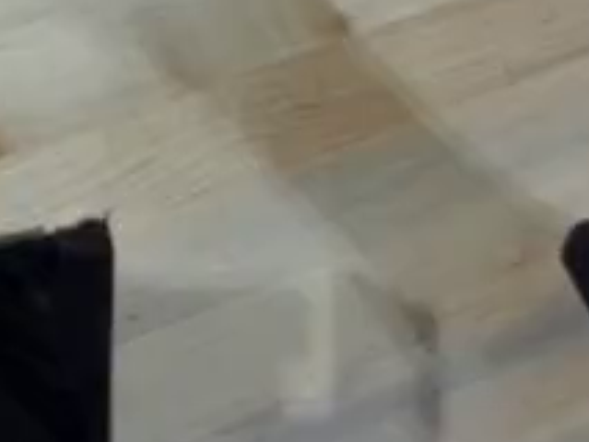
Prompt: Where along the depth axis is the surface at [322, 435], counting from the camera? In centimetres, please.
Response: 43.2

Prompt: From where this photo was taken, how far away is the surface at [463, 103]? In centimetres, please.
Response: 46.9

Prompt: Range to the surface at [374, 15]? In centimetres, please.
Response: 46.6

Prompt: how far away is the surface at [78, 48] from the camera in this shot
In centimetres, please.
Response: 43.0

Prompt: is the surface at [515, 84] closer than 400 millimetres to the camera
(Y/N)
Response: N

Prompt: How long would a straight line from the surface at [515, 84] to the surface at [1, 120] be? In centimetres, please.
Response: 23.1

